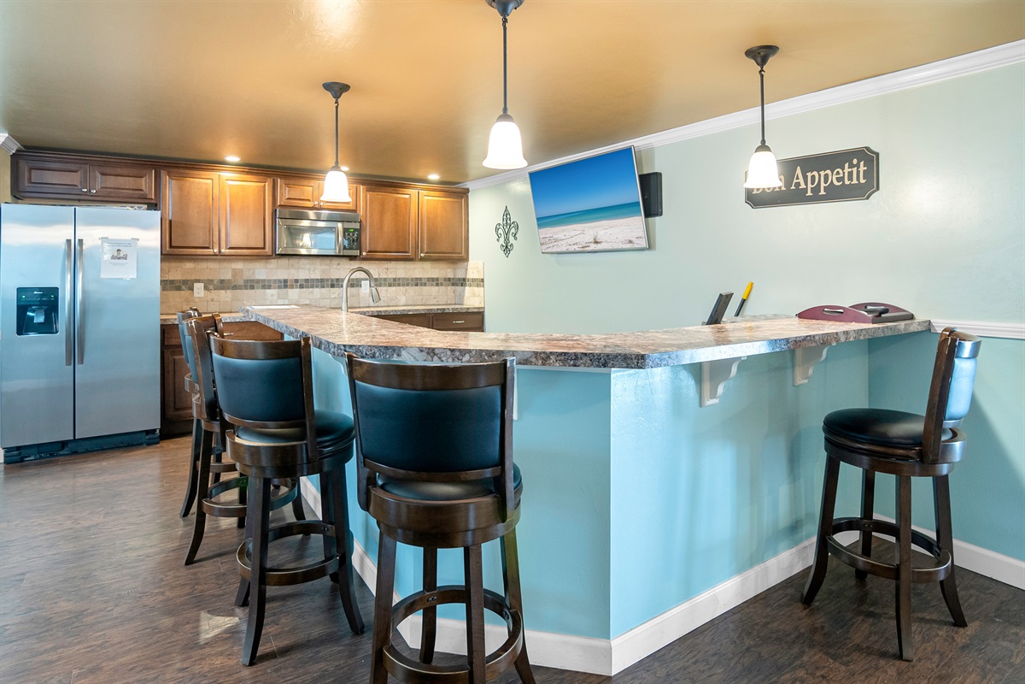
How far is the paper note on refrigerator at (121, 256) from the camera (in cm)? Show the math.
Edge pixels: (120, 238), (120, 279)
Actual size ≈ 28.1 cm
Apparent size = 279 − 238 = 41 px
Focal length ≈ 610 px
Depth = focal length × actual size ÷ apparent size = 610 × 28.1 ÷ 41 = 418.1 cm
